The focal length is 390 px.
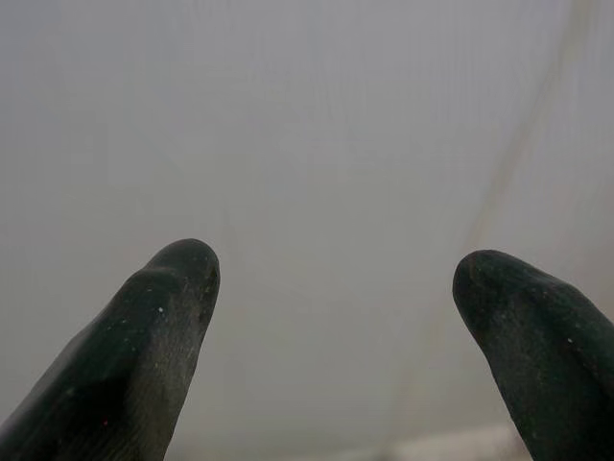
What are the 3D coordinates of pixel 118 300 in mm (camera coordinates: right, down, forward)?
(-33, 12, 67)

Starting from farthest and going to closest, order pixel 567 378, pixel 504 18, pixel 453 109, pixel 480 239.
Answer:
1. pixel 480 239
2. pixel 453 109
3. pixel 504 18
4. pixel 567 378

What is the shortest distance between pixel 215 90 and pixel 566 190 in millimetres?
226

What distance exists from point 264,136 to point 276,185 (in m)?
0.030

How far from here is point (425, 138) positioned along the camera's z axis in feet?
0.703

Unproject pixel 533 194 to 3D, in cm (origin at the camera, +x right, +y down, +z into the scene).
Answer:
(14.4, -2.2, 25.0)

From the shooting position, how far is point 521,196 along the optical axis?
0.250 meters

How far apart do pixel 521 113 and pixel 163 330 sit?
21.9 cm

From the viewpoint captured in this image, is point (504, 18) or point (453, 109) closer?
point (504, 18)

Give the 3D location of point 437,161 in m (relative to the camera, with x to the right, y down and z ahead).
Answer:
(0.074, -0.039, 0.225)

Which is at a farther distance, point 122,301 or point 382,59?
point 382,59

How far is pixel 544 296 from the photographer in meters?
0.072

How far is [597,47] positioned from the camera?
195mm

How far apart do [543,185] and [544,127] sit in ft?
0.141

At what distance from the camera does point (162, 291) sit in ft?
0.232

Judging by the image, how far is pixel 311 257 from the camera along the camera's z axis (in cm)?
25.8

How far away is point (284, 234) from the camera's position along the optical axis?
0.242 metres

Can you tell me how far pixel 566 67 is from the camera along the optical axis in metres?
0.199

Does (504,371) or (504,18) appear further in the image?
(504,18)

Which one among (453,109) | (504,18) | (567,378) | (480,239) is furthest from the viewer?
(480,239)

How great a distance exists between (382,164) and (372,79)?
49mm

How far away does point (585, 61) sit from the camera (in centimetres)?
19.9

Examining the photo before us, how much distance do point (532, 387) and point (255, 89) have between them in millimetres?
162
